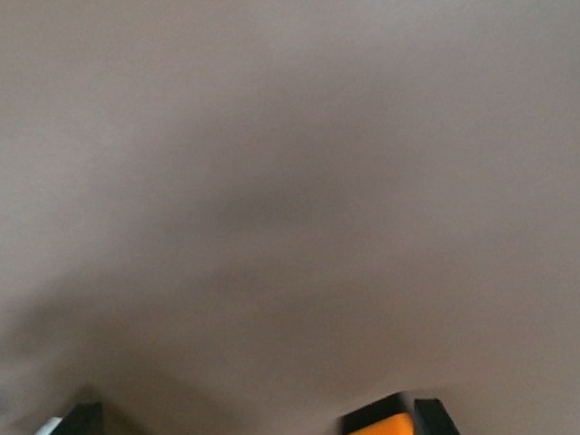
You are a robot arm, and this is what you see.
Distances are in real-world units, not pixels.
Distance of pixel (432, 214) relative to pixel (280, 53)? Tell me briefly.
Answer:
About 18.4 cm, straight-line.
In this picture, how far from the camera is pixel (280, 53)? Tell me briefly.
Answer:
Looks like 42.1 cm.
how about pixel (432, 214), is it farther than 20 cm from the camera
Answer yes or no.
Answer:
yes
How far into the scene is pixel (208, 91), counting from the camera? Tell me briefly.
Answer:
Somewhere near 44.0 cm.
